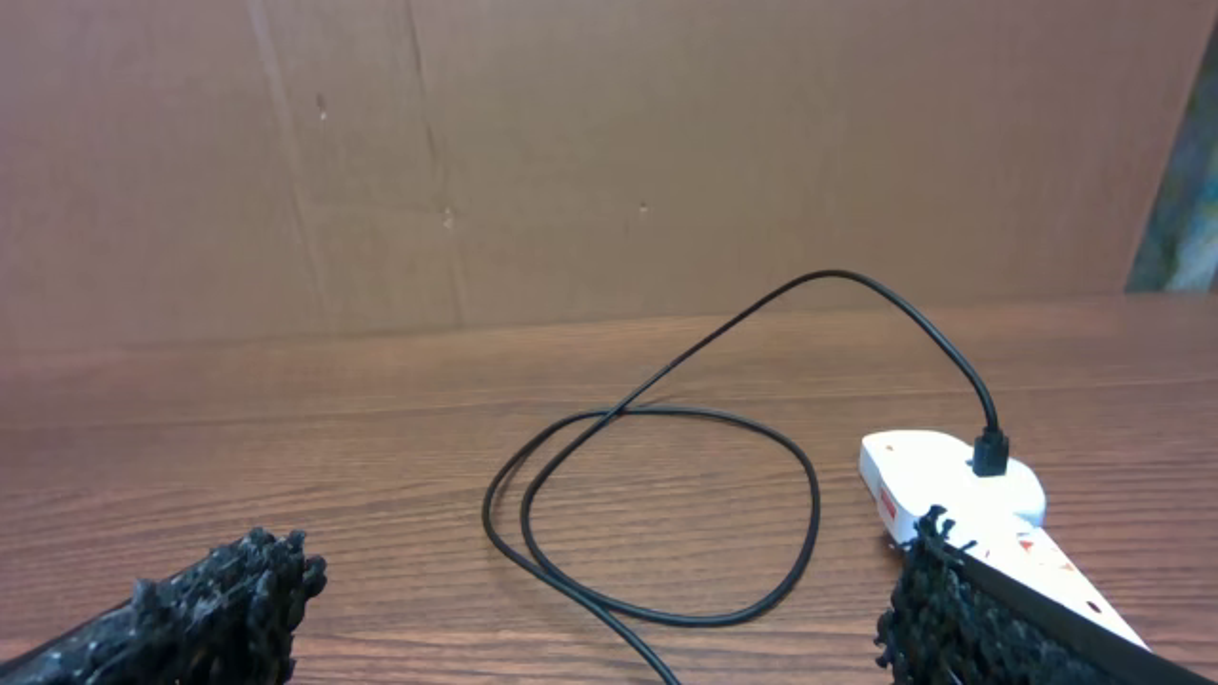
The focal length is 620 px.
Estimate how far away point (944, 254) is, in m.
0.60
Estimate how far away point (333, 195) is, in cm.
60.4
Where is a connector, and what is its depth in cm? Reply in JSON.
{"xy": [992, 446], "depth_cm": 29.0}
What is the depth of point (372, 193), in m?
0.60
